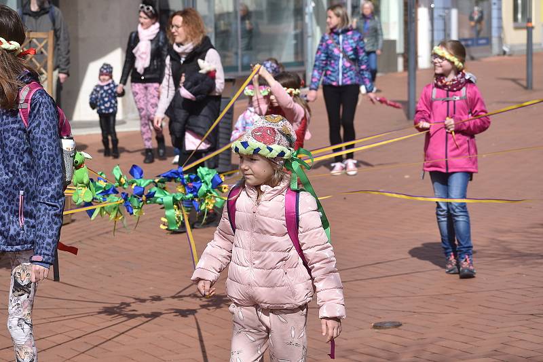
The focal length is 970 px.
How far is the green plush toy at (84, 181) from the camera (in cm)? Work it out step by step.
Opposite edges: (81, 151), (82, 204)
Real size ≈ 30.8 cm
Apparent size = √((82 - 81)² + (204 - 151)²) = 53 px
Distance = focal length · real size / apparent size = 970 · 30.8 / 53 = 563.7 cm
